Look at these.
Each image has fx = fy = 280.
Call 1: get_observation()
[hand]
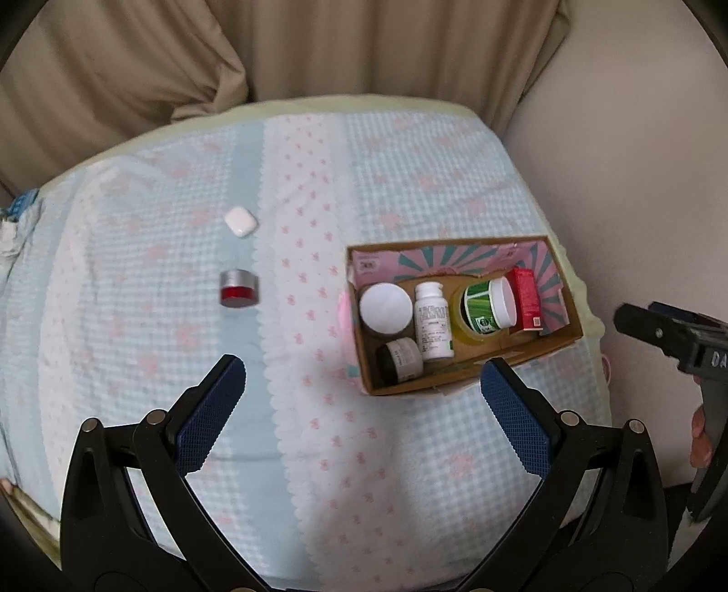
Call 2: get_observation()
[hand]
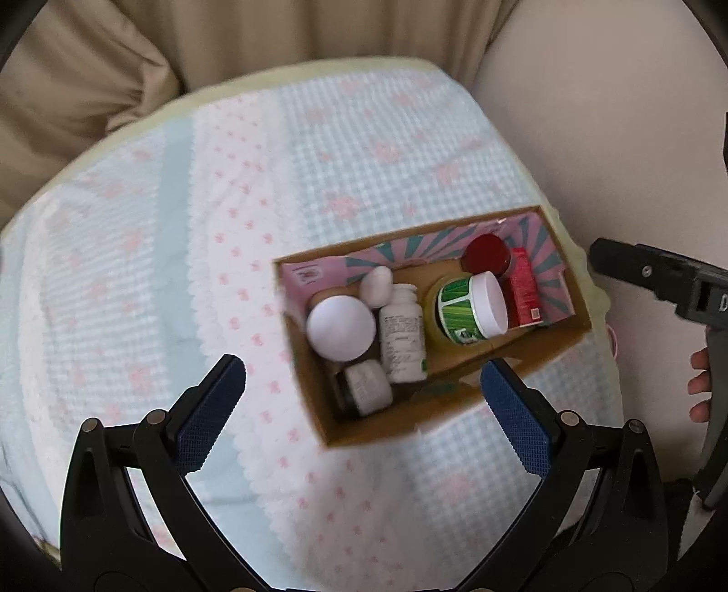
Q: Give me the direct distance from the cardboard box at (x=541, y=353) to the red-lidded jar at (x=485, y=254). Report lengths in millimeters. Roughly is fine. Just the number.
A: 130
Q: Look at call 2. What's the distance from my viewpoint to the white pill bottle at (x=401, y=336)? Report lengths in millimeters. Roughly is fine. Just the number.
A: 282
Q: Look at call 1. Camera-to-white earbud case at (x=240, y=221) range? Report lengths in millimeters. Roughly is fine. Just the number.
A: 430
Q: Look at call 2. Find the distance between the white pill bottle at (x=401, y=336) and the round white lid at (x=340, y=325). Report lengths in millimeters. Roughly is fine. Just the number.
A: 64
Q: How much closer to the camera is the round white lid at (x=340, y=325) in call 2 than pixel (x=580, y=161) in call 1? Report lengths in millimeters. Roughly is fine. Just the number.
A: 240
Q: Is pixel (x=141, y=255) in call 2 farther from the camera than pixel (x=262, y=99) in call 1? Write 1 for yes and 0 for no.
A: 0
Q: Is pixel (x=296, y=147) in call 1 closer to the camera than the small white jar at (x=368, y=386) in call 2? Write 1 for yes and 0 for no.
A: 0
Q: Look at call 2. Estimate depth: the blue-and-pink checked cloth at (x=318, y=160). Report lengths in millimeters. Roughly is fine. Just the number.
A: 397
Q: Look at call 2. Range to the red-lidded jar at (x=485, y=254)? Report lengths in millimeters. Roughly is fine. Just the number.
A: 304
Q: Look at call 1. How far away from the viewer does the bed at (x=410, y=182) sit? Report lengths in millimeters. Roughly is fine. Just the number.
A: 507
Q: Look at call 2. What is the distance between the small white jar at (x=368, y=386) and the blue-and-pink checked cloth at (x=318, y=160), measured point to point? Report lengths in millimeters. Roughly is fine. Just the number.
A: 327
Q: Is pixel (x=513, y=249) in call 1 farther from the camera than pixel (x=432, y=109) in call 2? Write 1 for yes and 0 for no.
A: 0
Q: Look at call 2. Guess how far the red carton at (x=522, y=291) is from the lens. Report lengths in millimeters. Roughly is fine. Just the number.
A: 309
